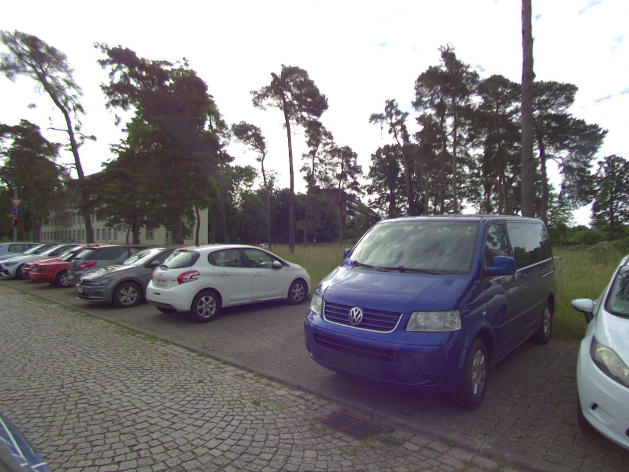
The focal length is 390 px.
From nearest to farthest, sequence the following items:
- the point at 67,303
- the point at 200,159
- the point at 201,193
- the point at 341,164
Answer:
the point at 67,303
the point at 200,159
the point at 201,193
the point at 341,164

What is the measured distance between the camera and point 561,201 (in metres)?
42.2

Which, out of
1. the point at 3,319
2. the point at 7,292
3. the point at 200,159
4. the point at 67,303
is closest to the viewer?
the point at 3,319

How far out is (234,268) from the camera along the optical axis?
8218 millimetres

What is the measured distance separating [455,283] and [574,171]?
4527cm

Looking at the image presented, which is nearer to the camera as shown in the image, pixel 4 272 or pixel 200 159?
pixel 4 272

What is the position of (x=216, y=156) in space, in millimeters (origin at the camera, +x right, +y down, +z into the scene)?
(-7303, -5771, 29379)

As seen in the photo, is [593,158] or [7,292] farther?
[593,158]

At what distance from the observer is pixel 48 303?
1040 centimetres

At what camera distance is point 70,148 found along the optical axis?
35.9 meters

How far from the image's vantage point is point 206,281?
25.2 ft

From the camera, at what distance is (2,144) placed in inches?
2113

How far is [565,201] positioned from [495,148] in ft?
30.2

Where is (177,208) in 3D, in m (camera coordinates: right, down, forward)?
(-9.00, -1.76, 25.81)

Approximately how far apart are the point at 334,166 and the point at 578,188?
3766 cm

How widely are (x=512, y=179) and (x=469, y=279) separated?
53.7m

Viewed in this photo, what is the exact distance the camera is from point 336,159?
63.1 meters

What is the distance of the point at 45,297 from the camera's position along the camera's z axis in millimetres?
11023

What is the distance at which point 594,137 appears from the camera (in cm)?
3716

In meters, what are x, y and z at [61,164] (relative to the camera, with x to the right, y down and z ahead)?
(-24.60, -6.73, 38.34)

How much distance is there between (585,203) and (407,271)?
154 feet

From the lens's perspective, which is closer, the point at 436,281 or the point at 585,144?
the point at 436,281

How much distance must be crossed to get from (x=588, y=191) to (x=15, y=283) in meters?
45.6
